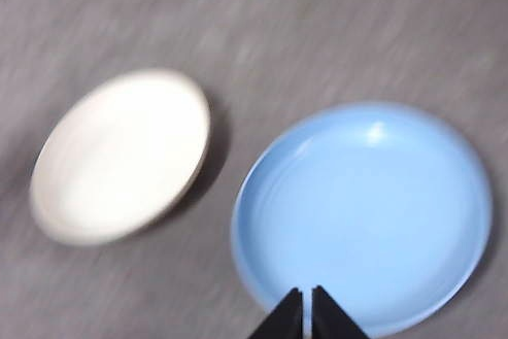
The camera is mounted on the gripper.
What distance is the blue plate at (x=366, y=203) from the robot's fingertips?
26.7cm
How far do I shift left or right to line up with the white plate at (x=122, y=157)?
19.2cm to the left
How far ahead of the fingertips, along the gripper's axis, is the white plate at (x=122, y=157)?
36.6cm
